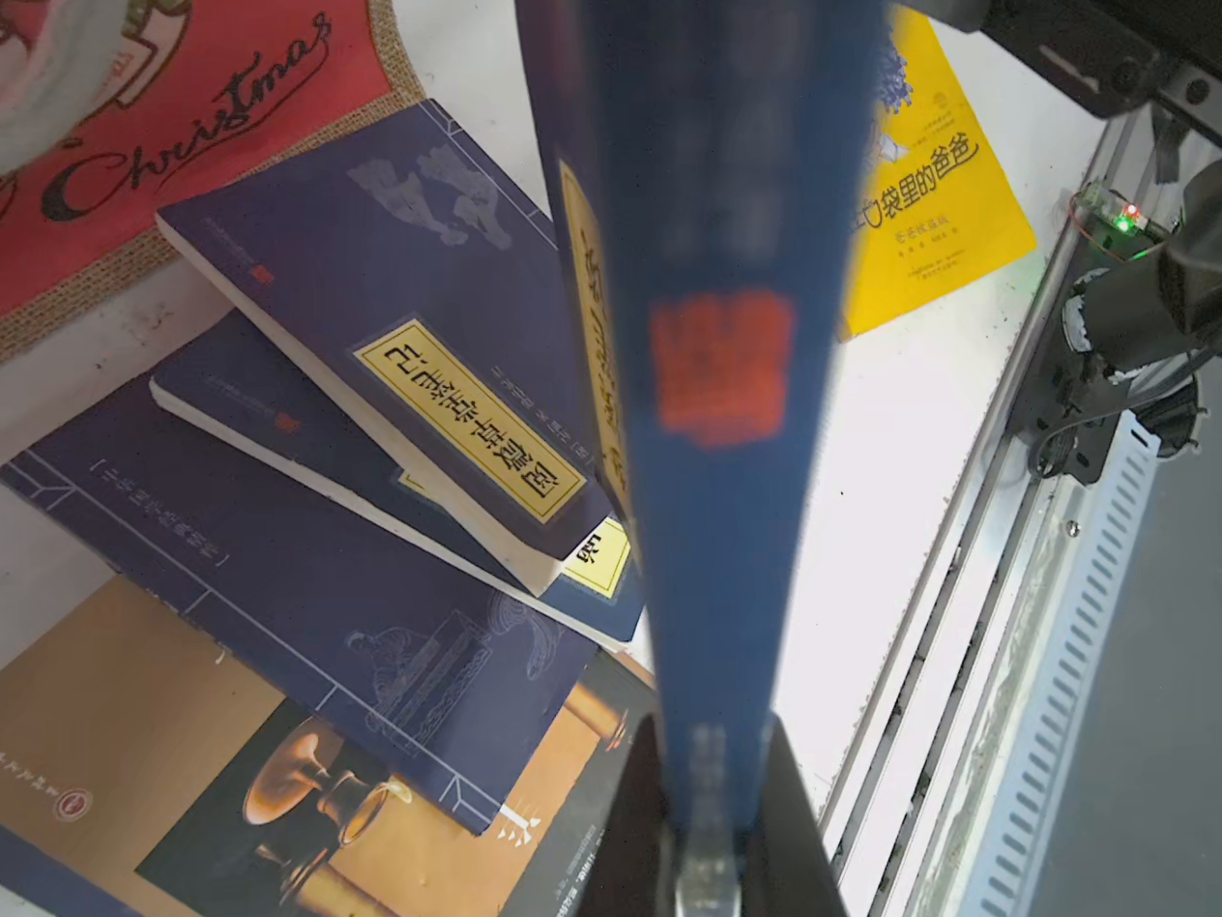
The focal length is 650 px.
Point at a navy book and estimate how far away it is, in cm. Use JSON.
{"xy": [379, 249], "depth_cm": 27.5}
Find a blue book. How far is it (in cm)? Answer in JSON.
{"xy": [386, 639], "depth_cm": 24.2}
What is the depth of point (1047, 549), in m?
0.40
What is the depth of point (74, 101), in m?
0.17
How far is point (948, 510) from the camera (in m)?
0.39
